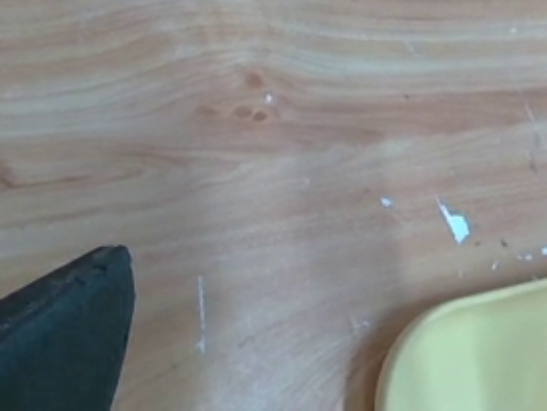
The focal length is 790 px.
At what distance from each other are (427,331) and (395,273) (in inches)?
0.83

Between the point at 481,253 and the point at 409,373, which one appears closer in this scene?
the point at 409,373

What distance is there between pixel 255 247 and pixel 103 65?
69 millimetres

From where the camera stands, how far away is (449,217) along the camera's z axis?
264mm

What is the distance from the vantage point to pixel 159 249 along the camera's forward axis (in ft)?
0.745

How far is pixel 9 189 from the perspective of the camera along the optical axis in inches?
8.44

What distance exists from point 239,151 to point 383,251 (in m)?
0.057

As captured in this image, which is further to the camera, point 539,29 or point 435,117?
point 539,29

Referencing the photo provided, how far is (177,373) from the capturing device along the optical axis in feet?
0.736

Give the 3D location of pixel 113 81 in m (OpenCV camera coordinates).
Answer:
(-0.045, -0.036, 0.228)

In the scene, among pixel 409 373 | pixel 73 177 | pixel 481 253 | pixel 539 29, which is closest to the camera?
pixel 73 177

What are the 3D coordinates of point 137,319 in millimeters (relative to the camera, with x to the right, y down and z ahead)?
(-37, 31, 222)

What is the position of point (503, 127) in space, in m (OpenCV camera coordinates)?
(0.084, -0.028, 0.278)

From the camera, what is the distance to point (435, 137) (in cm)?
26.7

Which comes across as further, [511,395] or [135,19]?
[511,395]

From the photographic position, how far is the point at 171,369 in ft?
0.735

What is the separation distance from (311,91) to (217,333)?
3.21 inches

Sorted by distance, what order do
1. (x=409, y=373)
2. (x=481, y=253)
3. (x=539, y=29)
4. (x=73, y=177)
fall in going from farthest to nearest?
(x=539, y=29) > (x=481, y=253) > (x=409, y=373) > (x=73, y=177)

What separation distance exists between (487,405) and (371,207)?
77 millimetres

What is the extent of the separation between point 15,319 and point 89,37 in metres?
0.135

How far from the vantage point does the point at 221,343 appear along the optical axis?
230mm

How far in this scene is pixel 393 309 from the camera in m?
0.252

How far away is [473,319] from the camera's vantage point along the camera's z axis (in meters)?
0.258
